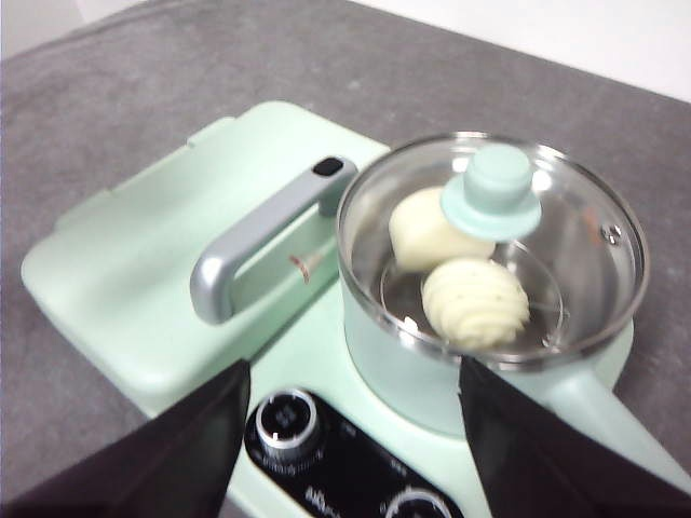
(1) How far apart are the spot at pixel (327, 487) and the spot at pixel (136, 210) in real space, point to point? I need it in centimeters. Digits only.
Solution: 23.1
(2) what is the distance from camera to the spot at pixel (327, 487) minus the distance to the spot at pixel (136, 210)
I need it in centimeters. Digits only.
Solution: -9.6
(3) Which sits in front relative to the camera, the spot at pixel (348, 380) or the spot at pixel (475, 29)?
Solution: spot at pixel (348, 380)
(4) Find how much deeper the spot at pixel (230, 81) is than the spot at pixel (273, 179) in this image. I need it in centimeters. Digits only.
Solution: 26.5
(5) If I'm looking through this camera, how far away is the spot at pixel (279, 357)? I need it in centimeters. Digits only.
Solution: 30.7
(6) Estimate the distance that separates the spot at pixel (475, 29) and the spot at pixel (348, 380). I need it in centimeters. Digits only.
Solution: 58.9
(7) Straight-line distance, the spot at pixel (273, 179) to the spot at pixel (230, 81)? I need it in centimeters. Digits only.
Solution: 33.0
